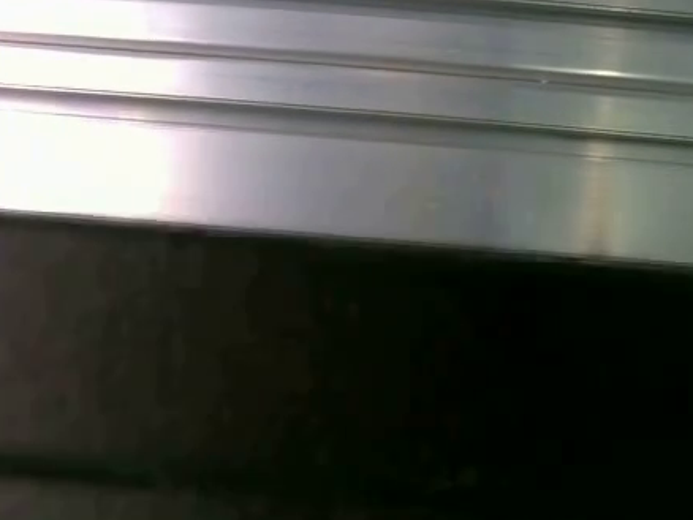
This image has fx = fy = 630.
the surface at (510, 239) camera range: 19.1cm
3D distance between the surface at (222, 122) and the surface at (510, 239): 9.6cm
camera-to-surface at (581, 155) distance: 19.4cm
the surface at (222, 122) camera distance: 19.6cm
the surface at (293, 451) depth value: 17.3cm
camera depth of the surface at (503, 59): 19.4cm
